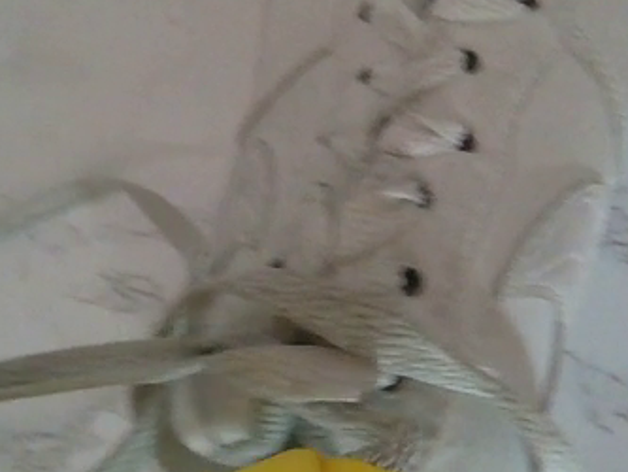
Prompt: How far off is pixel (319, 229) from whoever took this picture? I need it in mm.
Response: 114 mm

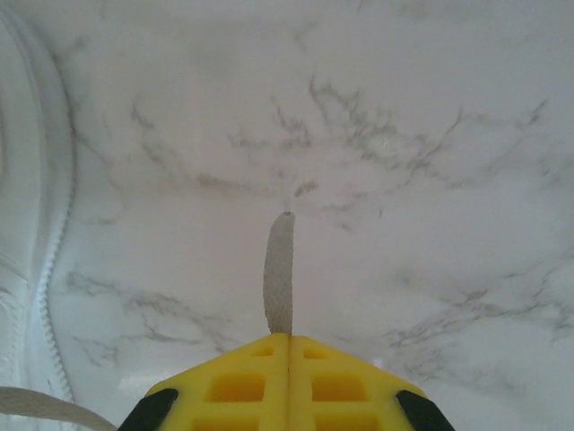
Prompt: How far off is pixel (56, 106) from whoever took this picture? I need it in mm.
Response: 182 mm

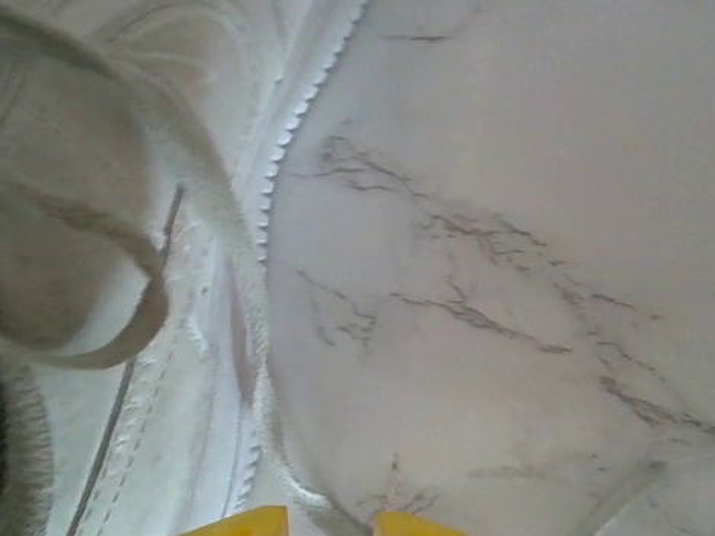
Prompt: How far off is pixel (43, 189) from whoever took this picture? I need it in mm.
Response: 87 mm

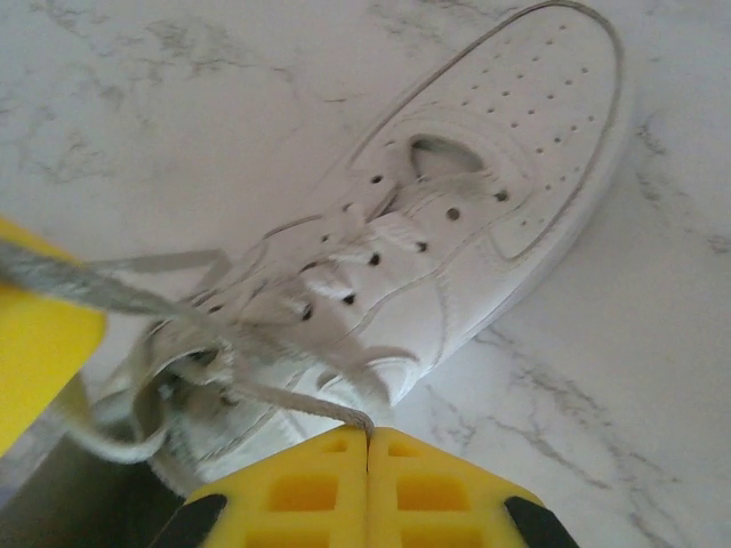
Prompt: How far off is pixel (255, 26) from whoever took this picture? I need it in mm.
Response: 267 mm

